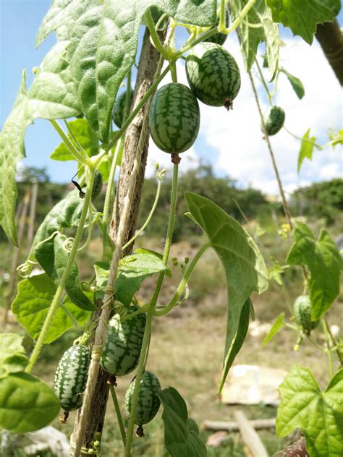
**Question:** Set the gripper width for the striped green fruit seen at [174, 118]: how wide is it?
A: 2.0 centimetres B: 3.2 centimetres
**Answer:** A

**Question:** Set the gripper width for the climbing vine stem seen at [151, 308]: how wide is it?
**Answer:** 0.2 centimetres.

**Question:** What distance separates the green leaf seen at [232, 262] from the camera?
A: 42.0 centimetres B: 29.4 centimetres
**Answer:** B

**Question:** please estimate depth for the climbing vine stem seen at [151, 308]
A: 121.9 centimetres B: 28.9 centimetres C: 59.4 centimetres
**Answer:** B

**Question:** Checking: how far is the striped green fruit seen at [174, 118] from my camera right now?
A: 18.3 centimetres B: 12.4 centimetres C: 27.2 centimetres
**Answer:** C

